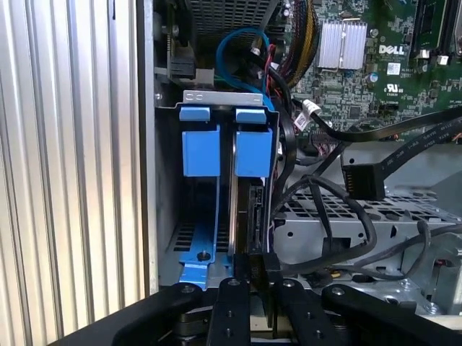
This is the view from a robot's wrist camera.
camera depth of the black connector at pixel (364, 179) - 4 inches.
